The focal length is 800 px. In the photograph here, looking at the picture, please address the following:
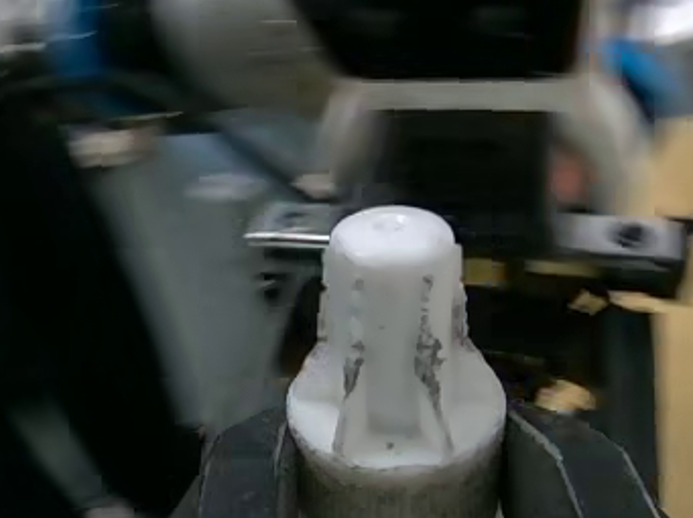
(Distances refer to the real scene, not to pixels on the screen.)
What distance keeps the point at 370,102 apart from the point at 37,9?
16.3cm

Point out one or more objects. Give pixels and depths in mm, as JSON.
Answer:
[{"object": "white cap", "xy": [395, 407], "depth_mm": 83}]

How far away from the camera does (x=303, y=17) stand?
0.122m

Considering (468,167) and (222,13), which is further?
(222,13)

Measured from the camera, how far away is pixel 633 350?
13.8 cm

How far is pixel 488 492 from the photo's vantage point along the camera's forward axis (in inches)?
3.46

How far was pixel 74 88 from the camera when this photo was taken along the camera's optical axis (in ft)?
0.890

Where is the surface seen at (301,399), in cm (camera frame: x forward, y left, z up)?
(8.7, 0.5, -1.6)

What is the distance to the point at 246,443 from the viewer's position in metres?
0.080

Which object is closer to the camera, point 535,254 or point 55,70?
point 535,254

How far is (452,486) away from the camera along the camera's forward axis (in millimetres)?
83

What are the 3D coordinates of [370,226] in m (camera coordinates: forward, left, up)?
(0.087, -0.003, 0.003)

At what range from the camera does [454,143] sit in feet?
0.465

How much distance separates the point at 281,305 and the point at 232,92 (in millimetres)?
120

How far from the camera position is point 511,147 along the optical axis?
139mm

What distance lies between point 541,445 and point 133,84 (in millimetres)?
215

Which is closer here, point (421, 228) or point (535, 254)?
point (421, 228)
